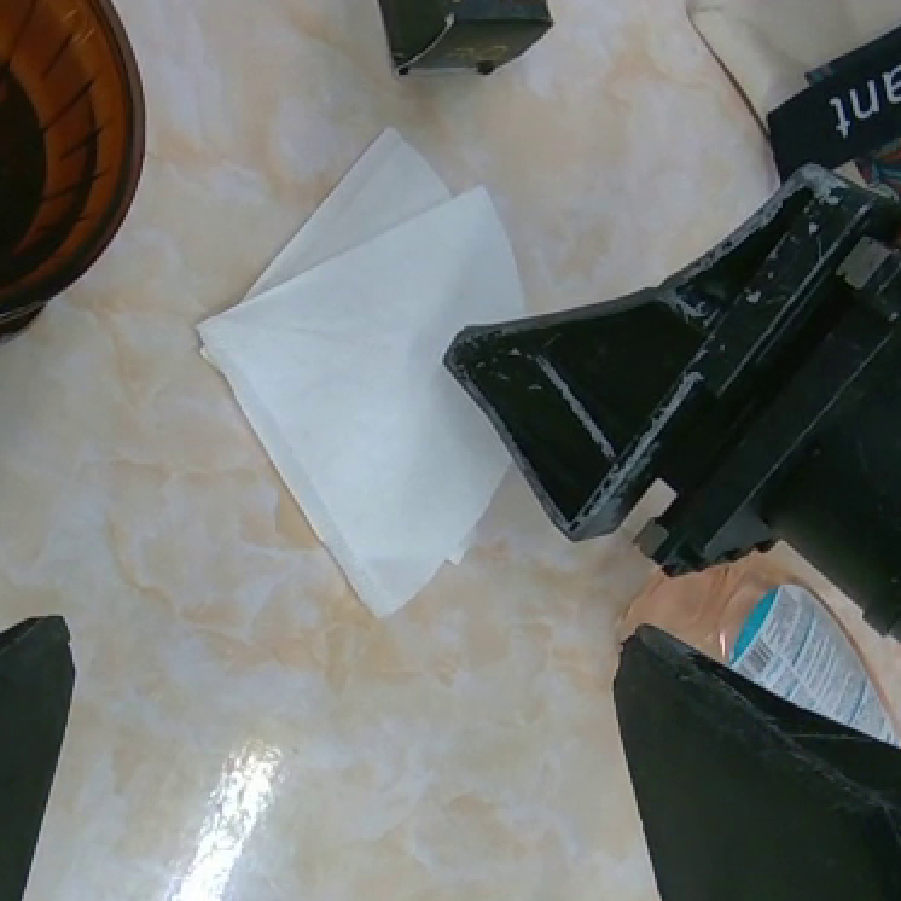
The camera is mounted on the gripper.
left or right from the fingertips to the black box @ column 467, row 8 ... Right
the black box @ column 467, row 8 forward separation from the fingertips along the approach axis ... 25.0 cm
